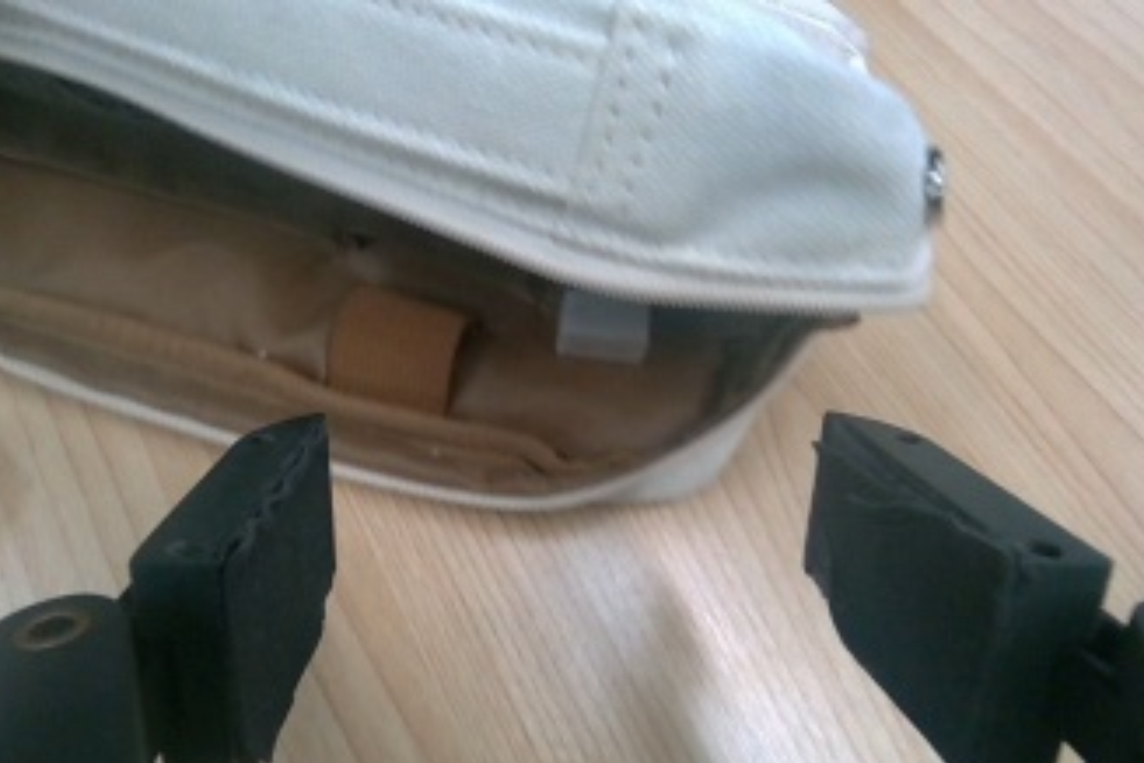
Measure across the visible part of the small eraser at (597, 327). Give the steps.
Real span ≈ 1.7 cm
Opposite edges: (561, 322), (648, 334)
Span in the image = √((648 - 561)² + (334 - 322)²) = 88 px
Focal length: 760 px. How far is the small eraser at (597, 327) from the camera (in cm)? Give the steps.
Depth = focal length · real span / span in the image = 760 · 1.7 / 88 = 14.7 cm
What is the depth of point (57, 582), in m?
0.148
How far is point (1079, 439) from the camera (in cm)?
15.9
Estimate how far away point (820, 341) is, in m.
0.168
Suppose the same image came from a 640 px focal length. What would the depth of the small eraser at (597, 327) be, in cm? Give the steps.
Depth = focal length · real span / span in the image = 640 · 1.7 / 88 = 12.4 cm
